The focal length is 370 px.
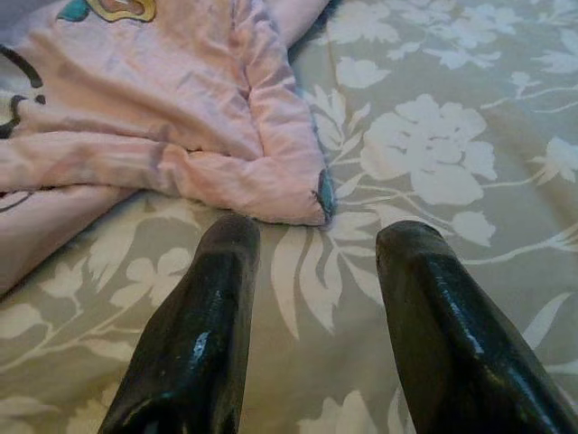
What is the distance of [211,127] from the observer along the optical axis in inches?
10.95

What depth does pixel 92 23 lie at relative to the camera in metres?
0.338

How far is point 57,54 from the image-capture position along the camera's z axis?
0.321 m

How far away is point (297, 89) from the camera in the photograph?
33.3 centimetres

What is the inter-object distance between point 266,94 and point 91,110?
5.68 inches

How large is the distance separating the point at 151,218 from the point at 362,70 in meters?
0.240

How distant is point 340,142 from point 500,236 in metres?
0.139

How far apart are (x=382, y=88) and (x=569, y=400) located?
0.881 feet

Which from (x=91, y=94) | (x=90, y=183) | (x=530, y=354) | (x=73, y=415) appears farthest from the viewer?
(x=91, y=94)

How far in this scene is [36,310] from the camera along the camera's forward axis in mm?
249

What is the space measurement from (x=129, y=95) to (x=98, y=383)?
0.214m

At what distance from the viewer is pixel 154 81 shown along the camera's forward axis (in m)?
0.302

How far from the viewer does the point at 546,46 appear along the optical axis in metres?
0.344

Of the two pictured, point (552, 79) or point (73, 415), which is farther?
point (552, 79)

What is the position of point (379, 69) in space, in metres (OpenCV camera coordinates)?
(0.089, -0.143, 0.349)

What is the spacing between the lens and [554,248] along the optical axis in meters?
0.238

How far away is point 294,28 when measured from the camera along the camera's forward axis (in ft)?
1.204

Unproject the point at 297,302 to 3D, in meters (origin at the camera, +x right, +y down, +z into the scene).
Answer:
(0.006, 0.056, 0.237)

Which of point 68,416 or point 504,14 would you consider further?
point 504,14

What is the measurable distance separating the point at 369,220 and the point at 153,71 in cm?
22.0

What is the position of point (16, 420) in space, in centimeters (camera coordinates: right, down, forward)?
(-17.8, 13.4, 24.0)

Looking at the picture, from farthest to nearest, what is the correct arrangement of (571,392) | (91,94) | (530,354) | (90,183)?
(91,94) > (90,183) > (571,392) > (530,354)

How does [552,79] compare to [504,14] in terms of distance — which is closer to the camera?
[552,79]
